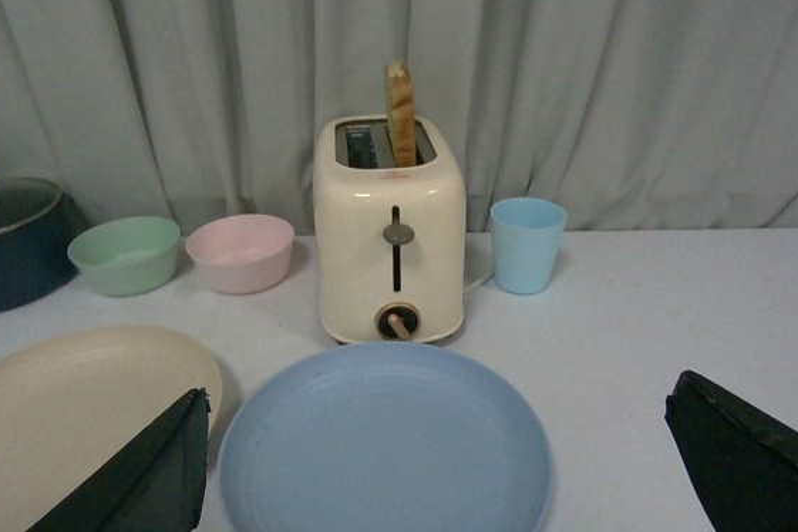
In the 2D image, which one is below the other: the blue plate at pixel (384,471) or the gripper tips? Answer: the blue plate at pixel (384,471)
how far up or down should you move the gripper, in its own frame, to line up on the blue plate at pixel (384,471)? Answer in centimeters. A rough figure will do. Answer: down: 26 centimeters
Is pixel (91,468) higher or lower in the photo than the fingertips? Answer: lower
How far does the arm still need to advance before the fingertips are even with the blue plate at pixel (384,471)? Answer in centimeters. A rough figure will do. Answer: 20 centimeters
